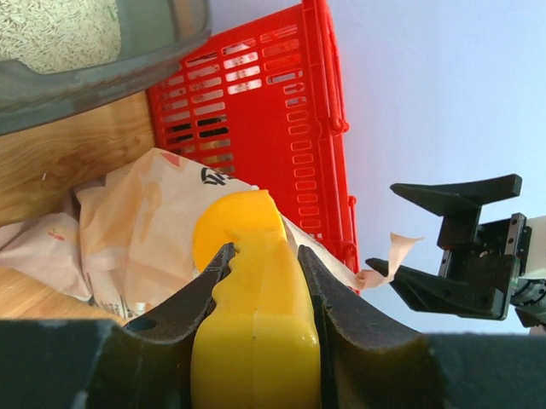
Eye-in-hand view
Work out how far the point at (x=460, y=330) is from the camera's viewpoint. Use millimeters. The point at (x=460, y=330) sits about 789 mm away.
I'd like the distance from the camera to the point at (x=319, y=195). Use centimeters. It's 43.2 cm away.
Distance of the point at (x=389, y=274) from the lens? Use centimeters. I'd say 36.9 cm.
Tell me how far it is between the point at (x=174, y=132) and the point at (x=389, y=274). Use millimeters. Best guess: 315 mm.
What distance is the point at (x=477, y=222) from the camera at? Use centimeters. About 38.7 cm from the camera.
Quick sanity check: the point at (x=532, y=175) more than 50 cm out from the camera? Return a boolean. true
